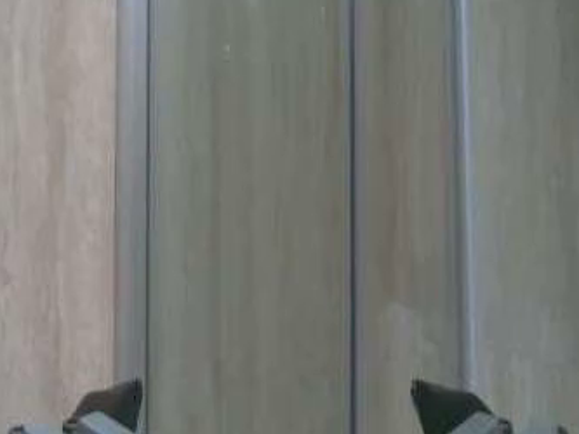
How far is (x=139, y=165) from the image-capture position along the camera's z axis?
0.751 meters

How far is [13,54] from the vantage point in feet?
2.188

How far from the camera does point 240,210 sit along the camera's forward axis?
62.6cm

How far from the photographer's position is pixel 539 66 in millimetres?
1229

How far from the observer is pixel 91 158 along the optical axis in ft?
2.414

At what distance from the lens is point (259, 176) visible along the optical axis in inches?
23.73

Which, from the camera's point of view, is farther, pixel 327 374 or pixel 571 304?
pixel 571 304

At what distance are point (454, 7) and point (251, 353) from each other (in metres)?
0.324

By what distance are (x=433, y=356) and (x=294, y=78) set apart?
0.786 ft

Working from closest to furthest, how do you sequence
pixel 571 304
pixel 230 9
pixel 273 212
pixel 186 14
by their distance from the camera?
pixel 273 212
pixel 230 9
pixel 186 14
pixel 571 304

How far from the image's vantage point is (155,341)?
74.0 centimetres

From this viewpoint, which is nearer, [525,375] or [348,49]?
[348,49]

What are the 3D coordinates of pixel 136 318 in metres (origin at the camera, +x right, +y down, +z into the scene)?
(-0.207, 0.102, 0.747)

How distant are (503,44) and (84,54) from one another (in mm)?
935

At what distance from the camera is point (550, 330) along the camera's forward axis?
1.198 meters

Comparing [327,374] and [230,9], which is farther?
[230,9]

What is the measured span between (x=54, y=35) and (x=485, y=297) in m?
0.991

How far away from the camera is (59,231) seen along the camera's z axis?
2.322 feet

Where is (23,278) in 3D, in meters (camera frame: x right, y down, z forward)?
(-0.330, 0.057, 0.677)

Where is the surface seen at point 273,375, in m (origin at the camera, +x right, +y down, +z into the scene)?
(-0.018, 0.121, 0.578)

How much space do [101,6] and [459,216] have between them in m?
0.526

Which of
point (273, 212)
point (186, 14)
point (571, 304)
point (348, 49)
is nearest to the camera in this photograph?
point (348, 49)

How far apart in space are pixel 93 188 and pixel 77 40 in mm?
147
